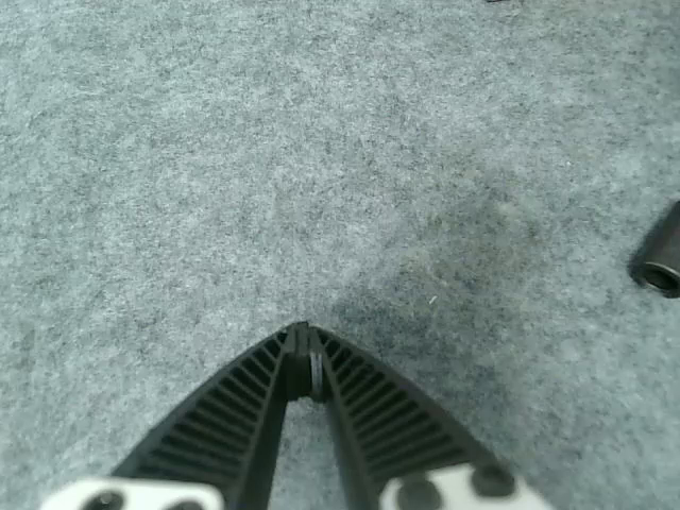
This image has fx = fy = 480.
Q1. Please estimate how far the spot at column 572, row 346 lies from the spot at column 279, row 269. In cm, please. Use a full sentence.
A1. The spot at column 572, row 346 and the spot at column 279, row 269 are 11 centimetres apart.

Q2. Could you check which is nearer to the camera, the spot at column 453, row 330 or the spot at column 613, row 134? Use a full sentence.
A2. Comparing how far the spot at column 453, row 330 and the spot at column 613, row 134 are from the camera, the nearer is the spot at column 453, row 330.

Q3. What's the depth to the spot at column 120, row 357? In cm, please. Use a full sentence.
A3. The camera sees the spot at column 120, row 357 at a depth of 17 centimetres.

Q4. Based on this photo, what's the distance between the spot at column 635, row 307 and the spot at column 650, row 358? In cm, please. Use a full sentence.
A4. Going straight from the spot at column 635, row 307 to the spot at column 650, row 358 covers 2 centimetres.

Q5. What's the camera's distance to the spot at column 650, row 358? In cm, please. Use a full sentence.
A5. From the viewpoint of this photo, the spot at column 650, row 358 is 16 centimetres away.

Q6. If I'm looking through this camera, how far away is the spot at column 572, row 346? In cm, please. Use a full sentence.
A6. Seen from the camera, the spot at column 572, row 346 lies at a depth of 17 centimetres.

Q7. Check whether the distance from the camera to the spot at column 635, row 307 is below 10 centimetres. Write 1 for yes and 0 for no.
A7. 0

